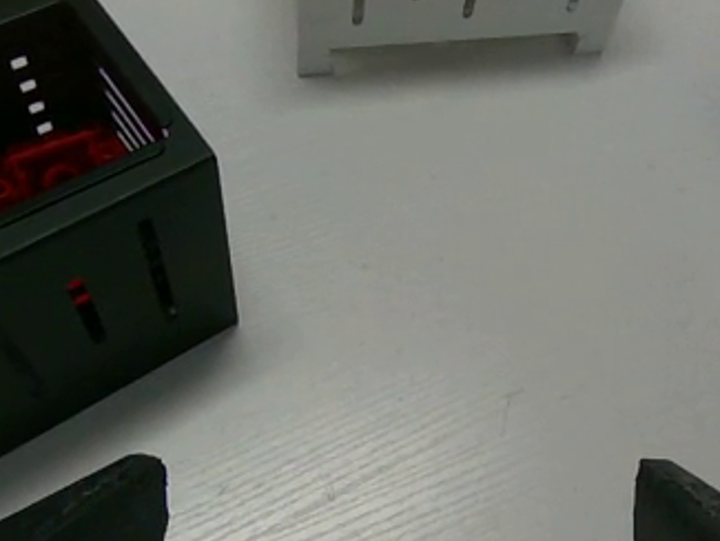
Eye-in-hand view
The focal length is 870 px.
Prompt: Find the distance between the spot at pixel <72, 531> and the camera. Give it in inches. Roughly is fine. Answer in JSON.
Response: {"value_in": 4}

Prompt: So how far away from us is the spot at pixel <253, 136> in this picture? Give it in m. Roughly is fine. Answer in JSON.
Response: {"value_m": 0.49}

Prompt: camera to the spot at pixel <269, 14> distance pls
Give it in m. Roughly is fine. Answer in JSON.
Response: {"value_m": 0.54}

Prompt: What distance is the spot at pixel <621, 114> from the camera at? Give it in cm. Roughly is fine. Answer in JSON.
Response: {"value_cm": 52}

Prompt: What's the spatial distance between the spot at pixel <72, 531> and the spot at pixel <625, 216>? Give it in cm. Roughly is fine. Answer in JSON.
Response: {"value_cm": 42}

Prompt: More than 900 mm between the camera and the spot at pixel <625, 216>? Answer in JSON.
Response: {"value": false}

